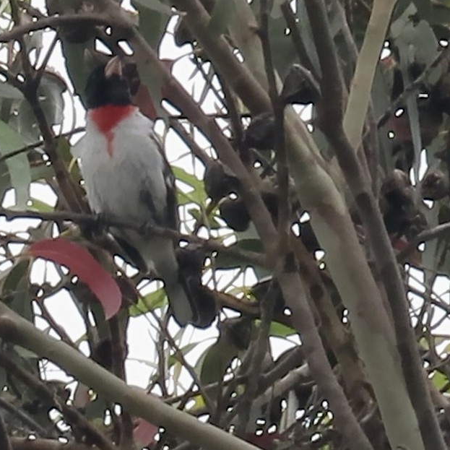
the red leaf at (81, 270) distance to camera (metres) = 1.12
the red leaf at (81, 270) / pixel (104, 183) distance (metres) = 0.45
pixel (314, 81) / pixel (115, 151) distance (metres) = 0.63
range to pixel (104, 183) (metres) = 1.57
range to pixel (128, 154) (metres) = 1.62
depth margin pixel (115, 151) over pixel (314, 81) (metres) = 0.62
